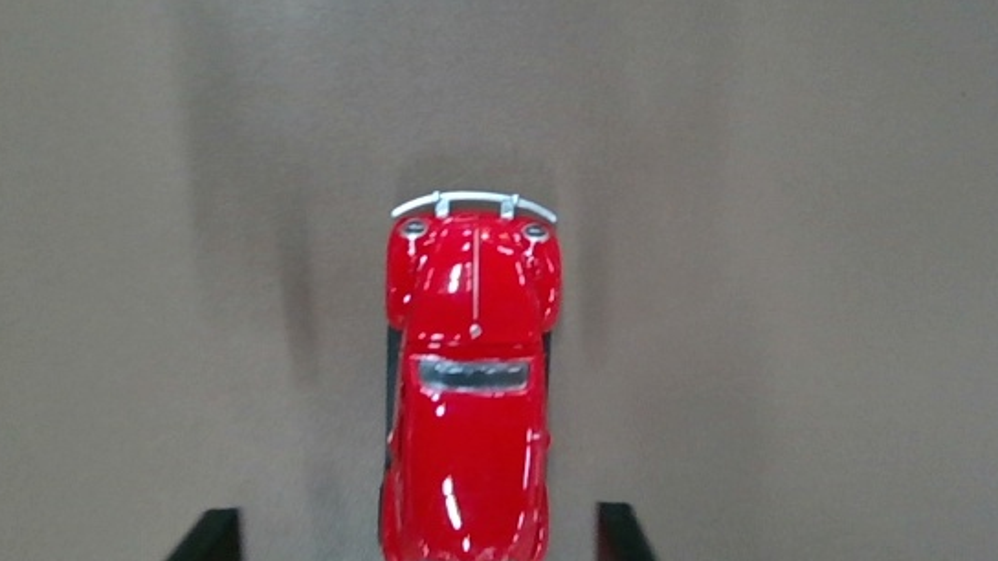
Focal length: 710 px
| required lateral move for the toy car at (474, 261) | right |
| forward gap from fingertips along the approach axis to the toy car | 1.0 cm |
